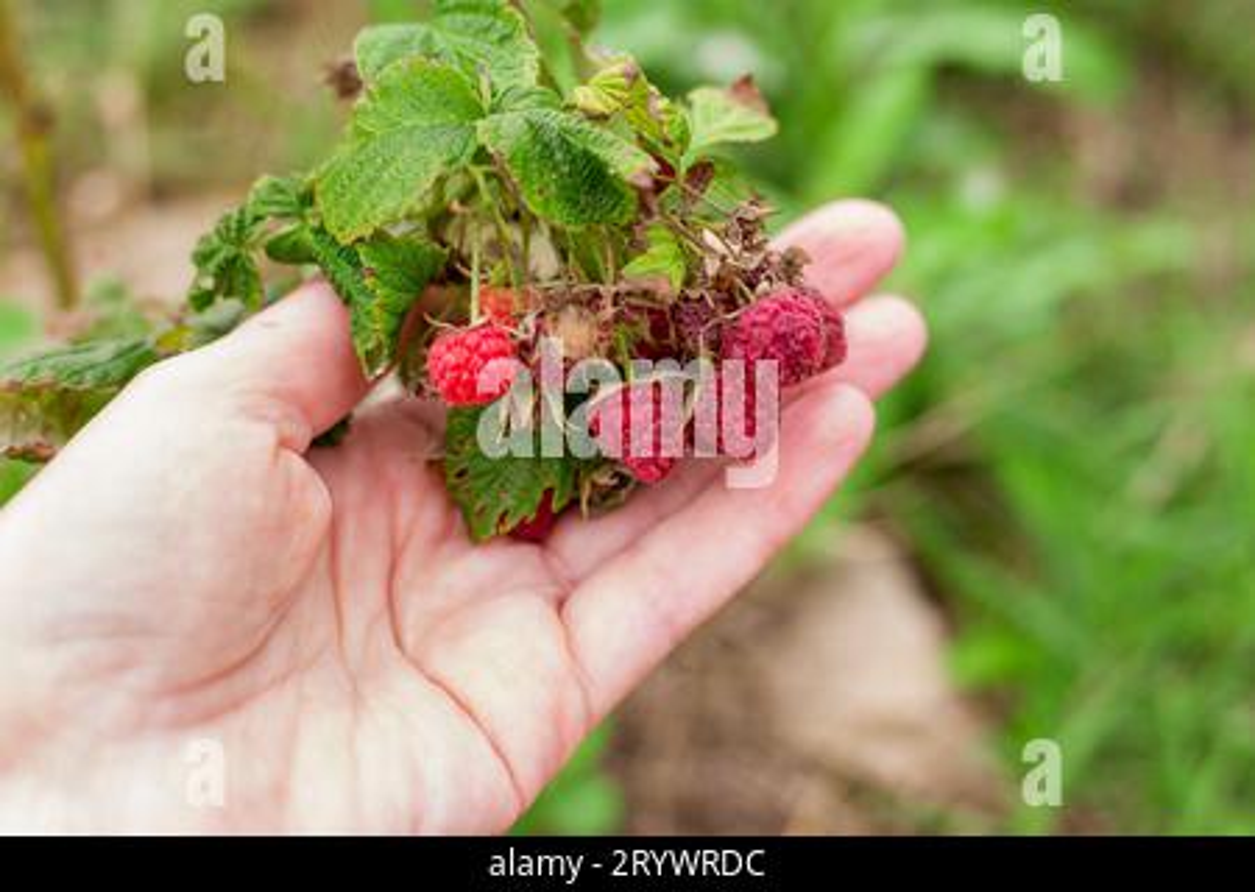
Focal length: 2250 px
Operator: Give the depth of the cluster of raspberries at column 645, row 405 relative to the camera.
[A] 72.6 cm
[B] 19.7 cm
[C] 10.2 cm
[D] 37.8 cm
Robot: D
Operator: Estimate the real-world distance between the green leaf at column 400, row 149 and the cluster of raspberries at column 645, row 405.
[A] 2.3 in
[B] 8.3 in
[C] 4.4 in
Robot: A
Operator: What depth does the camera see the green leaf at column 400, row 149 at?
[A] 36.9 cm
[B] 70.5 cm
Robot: A
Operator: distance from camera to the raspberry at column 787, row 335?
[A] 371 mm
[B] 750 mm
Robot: A
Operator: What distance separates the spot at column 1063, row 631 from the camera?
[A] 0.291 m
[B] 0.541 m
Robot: B
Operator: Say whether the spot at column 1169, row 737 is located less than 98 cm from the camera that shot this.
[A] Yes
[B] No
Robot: A
